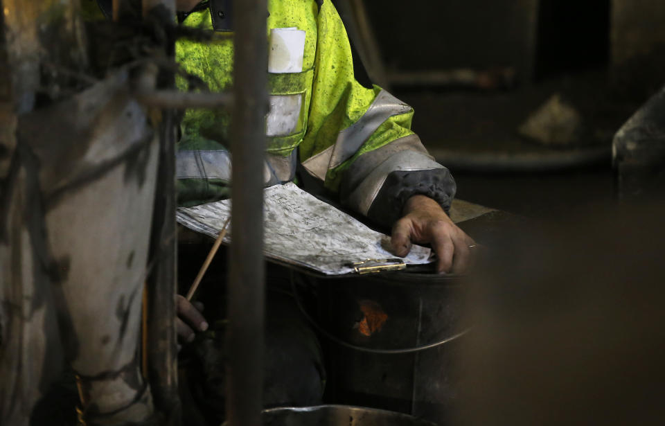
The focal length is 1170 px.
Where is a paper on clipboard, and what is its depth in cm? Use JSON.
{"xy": [303, 232], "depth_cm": 154.9}
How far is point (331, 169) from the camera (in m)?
1.798
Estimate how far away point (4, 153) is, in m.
1.166
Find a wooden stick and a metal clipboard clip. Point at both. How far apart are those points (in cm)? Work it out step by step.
Wooden stick: pixel (208, 260), depth: about 142.5 cm
Metal clipboard clip: pixel (378, 265), depth: about 145.3 cm
Difference in the image plane: about 20.9 cm
Depth difference = 145.3 - 142.5 = 2.8 cm
Straight-line distance = sqrt(difference in the image plane^2 + depth difference^2) = sqrt(20.9^2 + 2.8^2) = 21.1 cm
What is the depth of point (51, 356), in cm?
122.1
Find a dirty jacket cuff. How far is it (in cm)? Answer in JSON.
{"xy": [409, 189], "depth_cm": 167.1}
